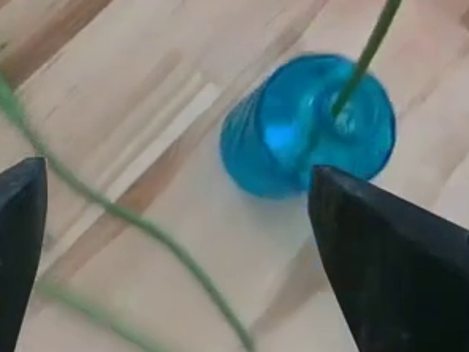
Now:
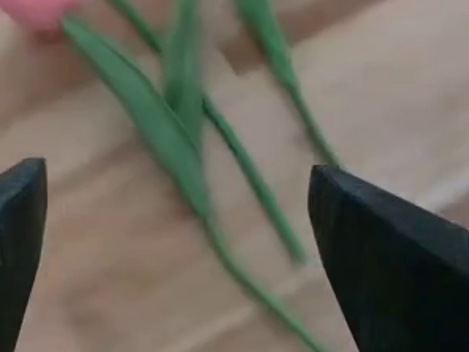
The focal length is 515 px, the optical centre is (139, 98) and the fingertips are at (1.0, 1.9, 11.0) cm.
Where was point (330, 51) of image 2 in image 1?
[44, 84]
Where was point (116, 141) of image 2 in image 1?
out of view
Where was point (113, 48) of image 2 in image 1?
out of view
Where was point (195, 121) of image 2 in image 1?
out of view
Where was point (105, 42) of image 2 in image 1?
out of view
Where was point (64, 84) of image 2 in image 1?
out of view
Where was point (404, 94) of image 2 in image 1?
[102, 103]
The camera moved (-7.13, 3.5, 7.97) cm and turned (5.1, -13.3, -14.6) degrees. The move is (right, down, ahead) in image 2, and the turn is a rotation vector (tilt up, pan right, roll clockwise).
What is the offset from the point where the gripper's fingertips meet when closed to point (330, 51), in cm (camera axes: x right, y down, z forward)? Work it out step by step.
In image 1: (44, 84)
Lens distortion: small
With the camera's turn undone = (44, 84) rotated by (-5.1, 13.3, 14.6) degrees = (164, 121)
Shift in x = 164 − 330 = -166 px
Pixels from centre = 164 − 139 = 25 px
Depth = (focal length × move right − pixels from centre × move ahead) / shift = (515 × (-7.13) − 25 × 7.97) / (-166) = (-3671.95 − 199.25) / (-166) = -3871.2 / (-166) = 23.3 cm
Right of the camera = (x − centre x) × depth / focal length = (330 − 139) × 23.3 / 515 = 8.6 cm
Down from the camera = (y − centre y) × depth / focal length = (51 − 98) × 23.3 / 515 = -2.1 cm
Offset = (right, down, depth) − fingertips = (8.6, -2.1, 23.3) − (1.0, 1.9, 11.0) = (7.6, -4.0, 12.3) cm
Between the fingers? no
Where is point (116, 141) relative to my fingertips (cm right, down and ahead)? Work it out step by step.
In image 1: out of view, so can't triangulate
Depth by eye ≈ 22.9 cm
Right of the camera = (x − centre x) × depth / focal length = (116 − 139) × 22.9 / 515 = -1.0 cm
Down from the camera = (y − centre y) × depth / focal length = (141 − 98) × 22.9 / 515 = 1.9 cm
Offset = (right, down, depth) − fingertips = (-1.0, 1.9, 22.9) − (1.0, 1.9, 11.0) = (-2.0, 0.0, 11.9) cm
Between the fingers? no
